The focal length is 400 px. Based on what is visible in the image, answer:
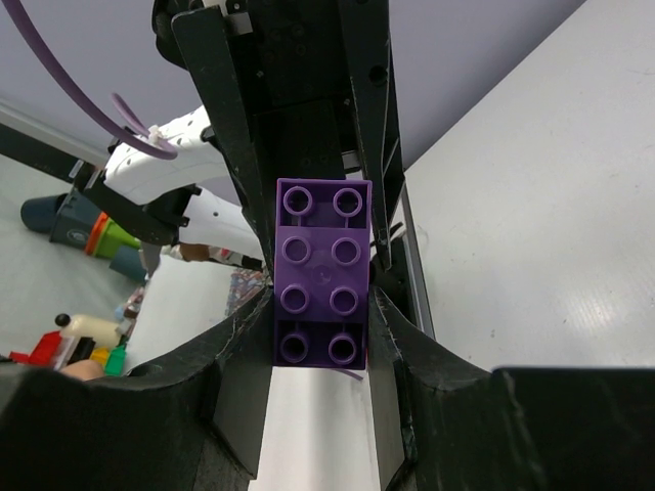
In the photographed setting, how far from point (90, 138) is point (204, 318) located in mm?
1941

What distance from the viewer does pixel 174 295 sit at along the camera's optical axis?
8.146ft

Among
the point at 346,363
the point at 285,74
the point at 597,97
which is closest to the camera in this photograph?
the point at 346,363

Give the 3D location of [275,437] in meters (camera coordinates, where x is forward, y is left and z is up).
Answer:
(0.780, 0.117, -0.378)

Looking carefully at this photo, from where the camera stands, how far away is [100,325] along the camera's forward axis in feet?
7.394

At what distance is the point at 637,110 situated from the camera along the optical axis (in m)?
0.428

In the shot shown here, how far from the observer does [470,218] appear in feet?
1.888

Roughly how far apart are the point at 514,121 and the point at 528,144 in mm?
62

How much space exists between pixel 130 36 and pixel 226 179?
30.1cm

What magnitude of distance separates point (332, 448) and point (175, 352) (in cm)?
62.5

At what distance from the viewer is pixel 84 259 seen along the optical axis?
2.731 m

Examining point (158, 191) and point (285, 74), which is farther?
point (158, 191)

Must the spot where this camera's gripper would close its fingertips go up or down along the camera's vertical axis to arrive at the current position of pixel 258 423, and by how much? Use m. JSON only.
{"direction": "down", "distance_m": 0.030}

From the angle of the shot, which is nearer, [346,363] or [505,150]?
[346,363]

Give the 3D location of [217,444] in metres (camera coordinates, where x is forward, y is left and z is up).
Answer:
(0.074, 0.022, -0.037)

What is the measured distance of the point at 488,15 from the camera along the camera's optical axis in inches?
24.28

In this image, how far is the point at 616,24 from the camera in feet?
1.636

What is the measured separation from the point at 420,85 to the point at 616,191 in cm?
39.2

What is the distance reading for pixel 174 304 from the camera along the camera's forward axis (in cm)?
245.0

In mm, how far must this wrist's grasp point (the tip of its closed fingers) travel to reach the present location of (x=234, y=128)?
81

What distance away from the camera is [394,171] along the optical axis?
0.218 m

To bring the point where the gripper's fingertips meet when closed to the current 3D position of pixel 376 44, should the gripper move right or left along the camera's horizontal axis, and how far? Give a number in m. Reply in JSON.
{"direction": "right", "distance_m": 0.022}

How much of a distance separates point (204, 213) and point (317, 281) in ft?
1.372

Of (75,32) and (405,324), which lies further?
(75,32)

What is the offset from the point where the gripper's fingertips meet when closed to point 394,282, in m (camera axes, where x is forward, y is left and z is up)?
(0.469, -0.095, -0.042)

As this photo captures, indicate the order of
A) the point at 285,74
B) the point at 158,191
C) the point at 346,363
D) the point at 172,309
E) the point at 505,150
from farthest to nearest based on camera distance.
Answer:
the point at 172,309, the point at 505,150, the point at 158,191, the point at 285,74, the point at 346,363

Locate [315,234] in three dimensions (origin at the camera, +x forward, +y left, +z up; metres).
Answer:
(0.134, 0.007, 0.003)
